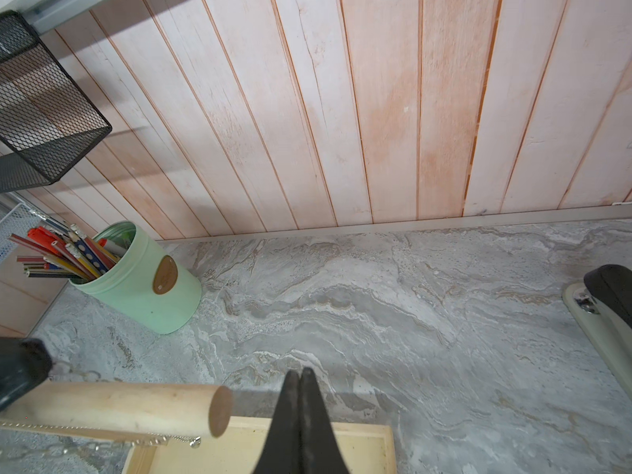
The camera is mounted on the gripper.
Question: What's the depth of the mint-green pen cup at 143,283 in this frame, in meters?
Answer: About 0.360 meters.

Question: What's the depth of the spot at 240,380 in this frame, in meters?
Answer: About 0.362 meters.

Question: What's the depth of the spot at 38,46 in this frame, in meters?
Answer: About 0.278 meters.

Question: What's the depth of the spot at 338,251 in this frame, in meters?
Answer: About 0.440 meters.

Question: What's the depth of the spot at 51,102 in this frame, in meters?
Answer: About 0.361 meters.

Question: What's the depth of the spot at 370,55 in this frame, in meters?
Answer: About 0.293 meters.

